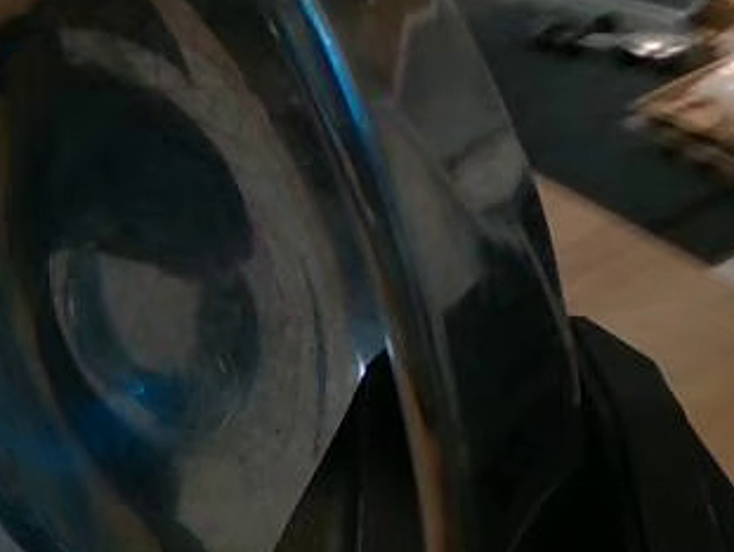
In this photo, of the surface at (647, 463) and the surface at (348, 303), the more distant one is the surface at (348, 303).
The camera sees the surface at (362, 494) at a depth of seventy-three millimetres.
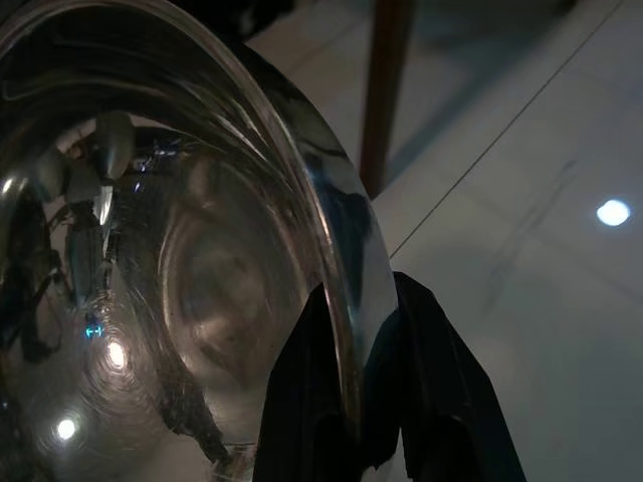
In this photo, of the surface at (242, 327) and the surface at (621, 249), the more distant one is the surface at (621, 249).
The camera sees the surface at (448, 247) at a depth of eight hundred thirty-eight millimetres.
